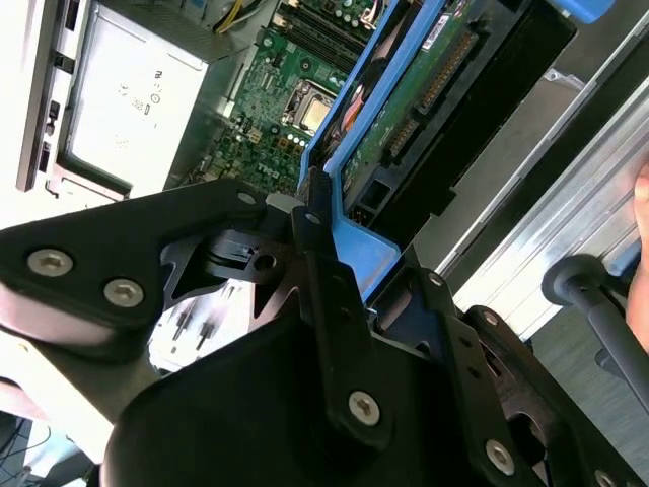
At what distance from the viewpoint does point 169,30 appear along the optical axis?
293mm

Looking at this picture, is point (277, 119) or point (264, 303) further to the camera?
point (277, 119)

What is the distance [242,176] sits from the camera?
0.466 metres

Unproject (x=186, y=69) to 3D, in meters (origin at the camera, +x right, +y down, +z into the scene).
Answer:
(-0.096, -0.120, 0.278)

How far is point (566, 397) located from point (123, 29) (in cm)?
31.4

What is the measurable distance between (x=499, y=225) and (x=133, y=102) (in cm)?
29.1

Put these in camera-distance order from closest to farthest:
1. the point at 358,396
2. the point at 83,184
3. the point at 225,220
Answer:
the point at 358,396 → the point at 225,220 → the point at 83,184

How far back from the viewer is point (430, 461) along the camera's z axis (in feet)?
0.224

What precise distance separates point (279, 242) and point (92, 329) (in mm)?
52

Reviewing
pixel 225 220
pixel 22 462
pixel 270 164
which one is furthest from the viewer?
pixel 22 462

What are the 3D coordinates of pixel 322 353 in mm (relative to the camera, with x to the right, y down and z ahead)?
(0, 20, 70)

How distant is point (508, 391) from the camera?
103 millimetres

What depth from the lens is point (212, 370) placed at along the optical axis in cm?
6.5

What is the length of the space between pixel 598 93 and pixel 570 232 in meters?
0.293

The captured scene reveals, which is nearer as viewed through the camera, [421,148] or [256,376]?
[256,376]

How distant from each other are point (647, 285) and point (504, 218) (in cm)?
37.0

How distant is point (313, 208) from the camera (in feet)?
0.412

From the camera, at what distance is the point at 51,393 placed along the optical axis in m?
0.064

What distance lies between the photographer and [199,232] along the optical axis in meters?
0.091

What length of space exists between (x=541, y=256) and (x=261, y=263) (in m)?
0.518

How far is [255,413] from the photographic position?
0.062 metres

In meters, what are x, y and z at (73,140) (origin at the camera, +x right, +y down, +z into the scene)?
(-0.191, -0.077, 0.305)

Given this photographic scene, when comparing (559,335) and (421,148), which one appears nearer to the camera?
(421,148)
